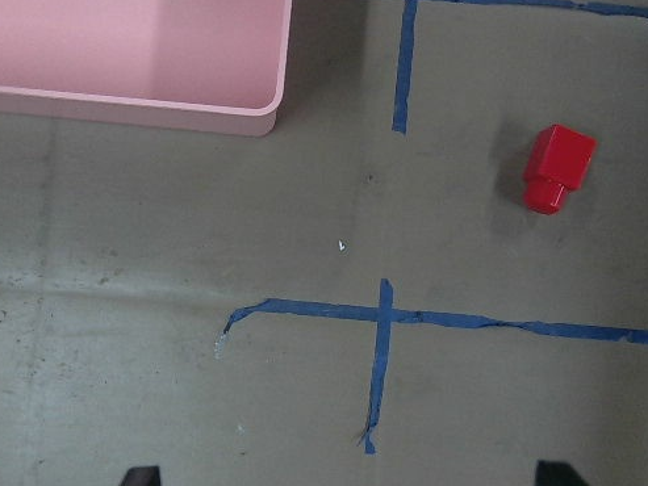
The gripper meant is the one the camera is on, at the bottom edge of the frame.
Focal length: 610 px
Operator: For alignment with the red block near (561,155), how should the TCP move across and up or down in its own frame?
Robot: 16.7 centimeters to the right, then 10.4 centimeters up.
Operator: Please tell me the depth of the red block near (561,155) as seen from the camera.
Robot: Approx. 41.7 centimeters.
